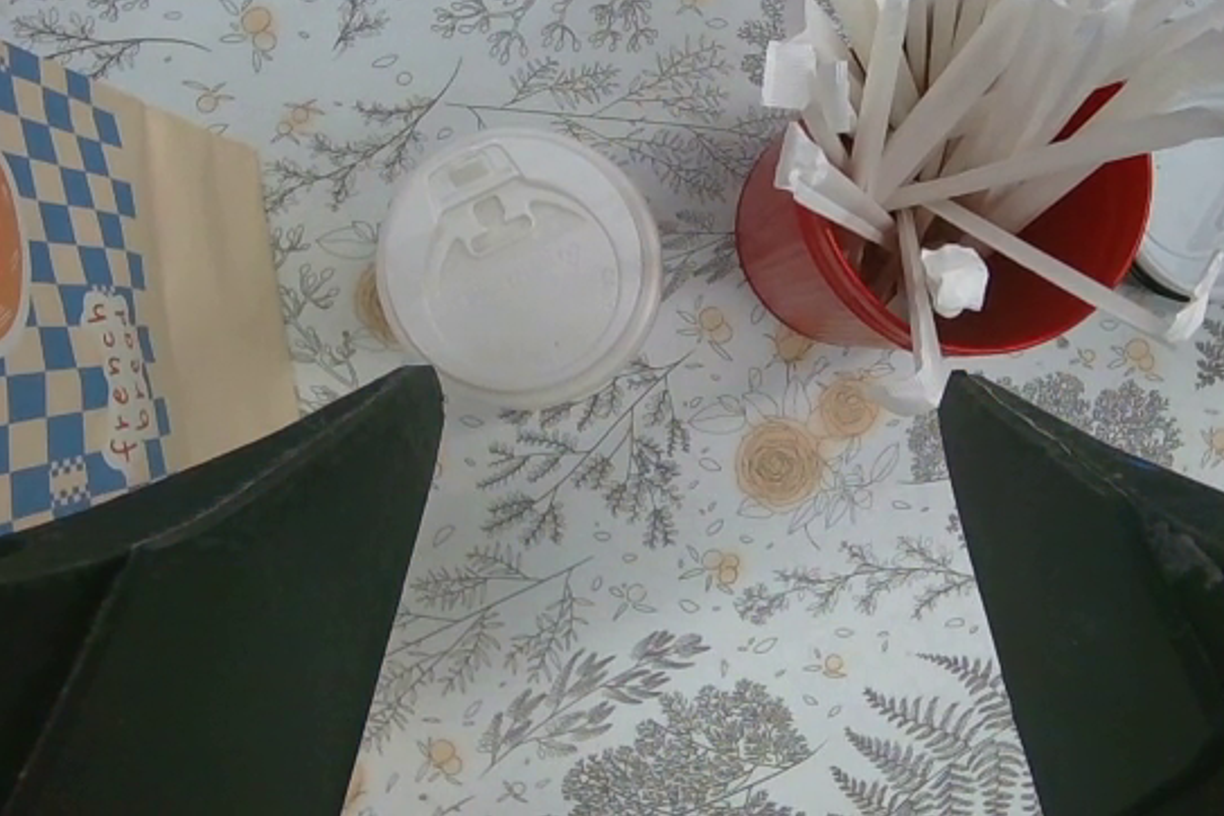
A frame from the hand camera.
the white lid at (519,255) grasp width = 8.7 centimeters
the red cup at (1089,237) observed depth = 27.5 centimeters
